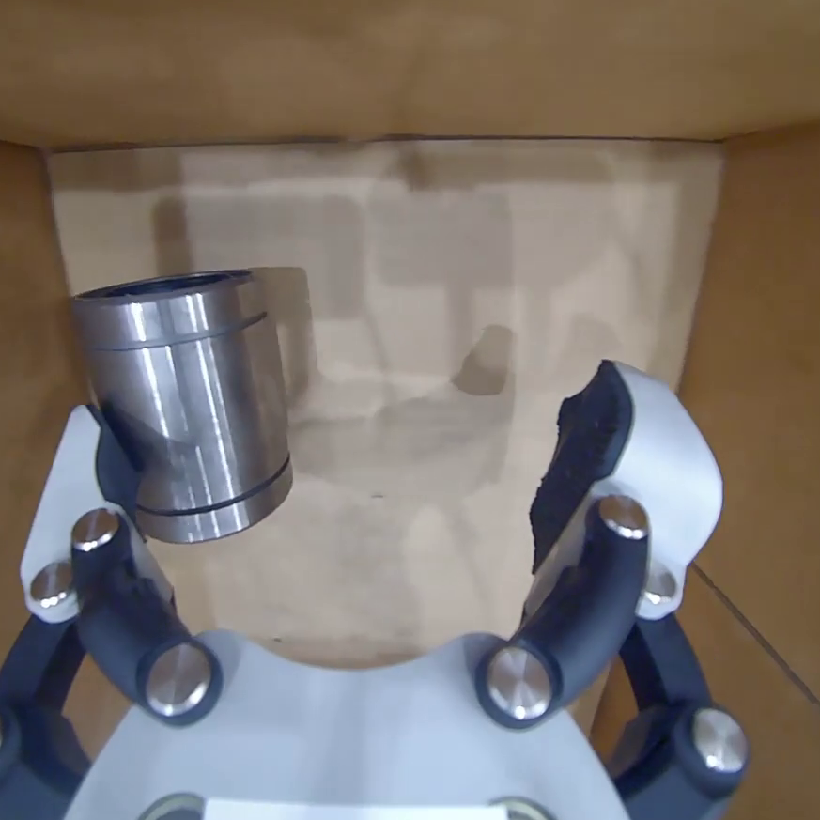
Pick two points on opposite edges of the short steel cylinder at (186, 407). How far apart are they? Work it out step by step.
True size ≈ 4.1 cm
Edges: (119, 424), (285, 383)
Size in the image = √((285 - 119)² + (424 - 383)²) = 171 px
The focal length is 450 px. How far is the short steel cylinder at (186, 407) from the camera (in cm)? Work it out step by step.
Distance from the camera = focal length · true size / size in the image = 450 · 4.1 / 171 = 10.8 cm
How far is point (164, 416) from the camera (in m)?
0.104
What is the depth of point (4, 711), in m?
0.064
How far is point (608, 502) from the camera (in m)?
0.074
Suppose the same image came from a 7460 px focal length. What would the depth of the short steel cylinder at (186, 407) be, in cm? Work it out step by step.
Distance from the camera = focal length · true size / size in the image = 7460 · 4.1 / 171 = 178.9 cm
